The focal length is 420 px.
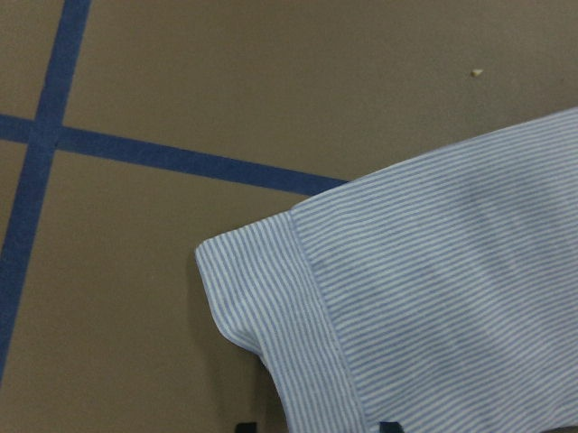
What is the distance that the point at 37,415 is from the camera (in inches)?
5.92

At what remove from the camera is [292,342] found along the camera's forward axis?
0.532 feet

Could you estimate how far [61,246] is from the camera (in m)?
0.16

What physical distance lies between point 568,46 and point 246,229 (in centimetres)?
20.5

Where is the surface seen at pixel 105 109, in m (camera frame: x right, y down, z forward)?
(-0.075, -0.045, 0.171)

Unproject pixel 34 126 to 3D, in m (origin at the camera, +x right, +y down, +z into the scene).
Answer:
(-0.100, -0.036, 0.164)

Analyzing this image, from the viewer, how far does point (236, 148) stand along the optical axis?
18.0 cm

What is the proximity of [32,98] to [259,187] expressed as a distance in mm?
96

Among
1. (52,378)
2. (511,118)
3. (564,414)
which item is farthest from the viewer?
(511,118)

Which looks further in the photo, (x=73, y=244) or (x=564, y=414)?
(x=564, y=414)

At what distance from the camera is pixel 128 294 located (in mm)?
163

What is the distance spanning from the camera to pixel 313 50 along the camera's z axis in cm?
19.5

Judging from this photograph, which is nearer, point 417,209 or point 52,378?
point 52,378

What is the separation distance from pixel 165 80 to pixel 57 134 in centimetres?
4.8

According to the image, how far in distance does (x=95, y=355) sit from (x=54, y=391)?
0.059ft

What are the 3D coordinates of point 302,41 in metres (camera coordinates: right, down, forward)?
(0.006, -0.082, 0.194)

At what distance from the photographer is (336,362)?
164 mm

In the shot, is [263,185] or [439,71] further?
[439,71]

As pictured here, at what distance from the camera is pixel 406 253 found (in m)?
0.18

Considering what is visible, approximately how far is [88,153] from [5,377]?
8.8 cm

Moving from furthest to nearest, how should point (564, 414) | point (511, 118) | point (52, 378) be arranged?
point (511, 118), point (564, 414), point (52, 378)

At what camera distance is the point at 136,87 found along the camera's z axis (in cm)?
17.5

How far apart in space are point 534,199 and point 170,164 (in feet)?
0.57
